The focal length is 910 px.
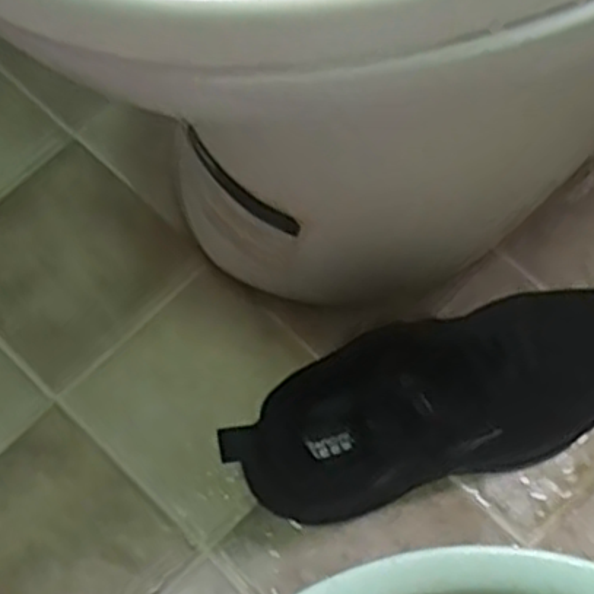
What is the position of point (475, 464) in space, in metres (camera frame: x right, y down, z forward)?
(0.118, 0.111, 0.603)

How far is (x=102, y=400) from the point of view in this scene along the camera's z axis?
63.5cm

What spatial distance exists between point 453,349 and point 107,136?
33.9 cm

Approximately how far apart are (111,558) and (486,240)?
349 millimetres

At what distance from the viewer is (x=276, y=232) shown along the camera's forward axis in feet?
1.93

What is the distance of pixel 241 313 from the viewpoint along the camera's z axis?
2.187ft

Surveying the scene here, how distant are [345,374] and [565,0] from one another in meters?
0.32

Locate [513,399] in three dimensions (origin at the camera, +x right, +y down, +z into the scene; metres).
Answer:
(0.138, 0.066, 0.585)

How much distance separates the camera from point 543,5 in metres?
0.27

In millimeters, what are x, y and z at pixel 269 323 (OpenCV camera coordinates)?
(-20, 19, 664)

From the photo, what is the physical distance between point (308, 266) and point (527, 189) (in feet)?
0.60

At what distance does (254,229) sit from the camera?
595 millimetres

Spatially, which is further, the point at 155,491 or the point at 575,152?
the point at 575,152

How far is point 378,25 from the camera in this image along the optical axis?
25.9 centimetres

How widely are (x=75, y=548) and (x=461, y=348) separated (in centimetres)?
28.4

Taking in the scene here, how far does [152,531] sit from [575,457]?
0.967 feet

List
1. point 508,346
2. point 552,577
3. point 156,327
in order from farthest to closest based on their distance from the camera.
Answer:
1. point 156,327
2. point 508,346
3. point 552,577

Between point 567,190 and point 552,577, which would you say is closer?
point 552,577

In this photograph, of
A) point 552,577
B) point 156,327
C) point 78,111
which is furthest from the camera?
point 78,111

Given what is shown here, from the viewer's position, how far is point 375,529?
24.03 inches

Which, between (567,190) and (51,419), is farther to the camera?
(567,190)

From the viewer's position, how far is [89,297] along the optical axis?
0.67m

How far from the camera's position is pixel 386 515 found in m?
0.61
